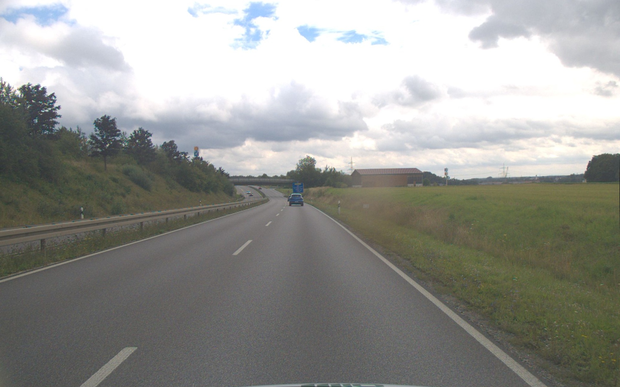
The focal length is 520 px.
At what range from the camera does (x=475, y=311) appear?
702 centimetres

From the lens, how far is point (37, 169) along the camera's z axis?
148 feet

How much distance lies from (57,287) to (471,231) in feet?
49.6

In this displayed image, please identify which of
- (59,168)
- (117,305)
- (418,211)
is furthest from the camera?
(59,168)

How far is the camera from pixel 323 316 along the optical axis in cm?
649

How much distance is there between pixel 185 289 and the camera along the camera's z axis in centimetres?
824

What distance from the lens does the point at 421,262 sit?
11551mm

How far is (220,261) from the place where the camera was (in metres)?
11.7

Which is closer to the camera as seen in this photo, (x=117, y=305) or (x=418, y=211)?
(x=117, y=305)

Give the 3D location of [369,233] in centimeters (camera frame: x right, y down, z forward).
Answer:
(209, 156, 1987)

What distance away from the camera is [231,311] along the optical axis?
6.77 meters

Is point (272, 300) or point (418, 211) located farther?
point (418, 211)

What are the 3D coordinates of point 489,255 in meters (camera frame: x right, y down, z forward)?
(4.89, 1.75, 14.63)

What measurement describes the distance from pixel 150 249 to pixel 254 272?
5556 mm

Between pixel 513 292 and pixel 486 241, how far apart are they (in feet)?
29.1

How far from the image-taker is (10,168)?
1713 inches

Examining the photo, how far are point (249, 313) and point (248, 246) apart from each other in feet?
27.5

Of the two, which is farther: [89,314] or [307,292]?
[307,292]

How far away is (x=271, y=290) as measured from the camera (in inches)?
324

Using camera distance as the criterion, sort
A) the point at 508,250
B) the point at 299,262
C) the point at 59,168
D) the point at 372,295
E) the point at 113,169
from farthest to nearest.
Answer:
the point at 113,169
the point at 59,168
the point at 508,250
the point at 299,262
the point at 372,295

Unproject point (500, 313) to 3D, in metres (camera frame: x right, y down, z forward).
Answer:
(2.31, 1.47, 6.50)

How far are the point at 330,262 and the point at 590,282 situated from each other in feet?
17.3

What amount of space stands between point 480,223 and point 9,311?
16861mm
